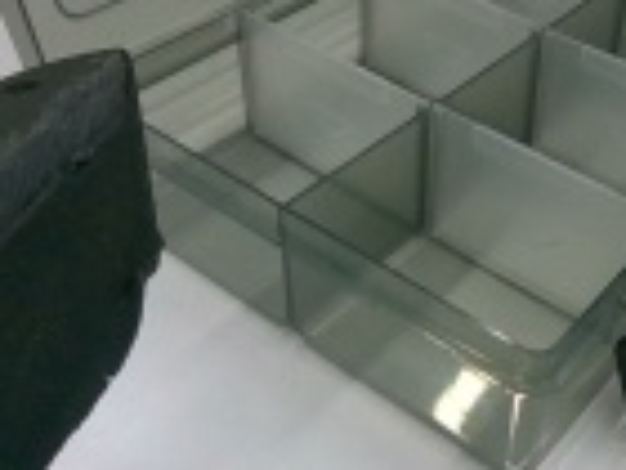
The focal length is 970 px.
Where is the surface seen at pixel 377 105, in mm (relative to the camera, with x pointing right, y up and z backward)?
(16, 32, -240)

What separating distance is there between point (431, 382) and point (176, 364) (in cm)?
6.1

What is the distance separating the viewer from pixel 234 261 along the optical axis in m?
0.232

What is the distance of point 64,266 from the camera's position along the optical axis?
0.084 metres

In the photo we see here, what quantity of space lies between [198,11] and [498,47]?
0.084 meters

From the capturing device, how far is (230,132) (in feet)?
0.916

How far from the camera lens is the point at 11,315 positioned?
3.06 inches

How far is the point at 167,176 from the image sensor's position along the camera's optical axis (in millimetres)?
226

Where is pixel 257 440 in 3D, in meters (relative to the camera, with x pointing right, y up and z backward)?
(-0.010, -0.042, -0.212)

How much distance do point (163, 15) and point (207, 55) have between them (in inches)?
0.91

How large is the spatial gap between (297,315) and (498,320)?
4.8cm

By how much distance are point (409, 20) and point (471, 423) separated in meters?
0.133

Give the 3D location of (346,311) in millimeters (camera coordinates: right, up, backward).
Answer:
(8, -16, -207)

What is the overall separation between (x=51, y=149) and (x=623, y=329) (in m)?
0.135

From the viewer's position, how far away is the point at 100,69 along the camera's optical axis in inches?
3.54

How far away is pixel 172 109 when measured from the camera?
0.849ft

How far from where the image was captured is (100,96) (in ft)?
0.290

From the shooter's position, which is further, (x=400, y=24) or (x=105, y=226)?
(x=400, y=24)

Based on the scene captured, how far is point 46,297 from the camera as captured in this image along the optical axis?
0.269 feet
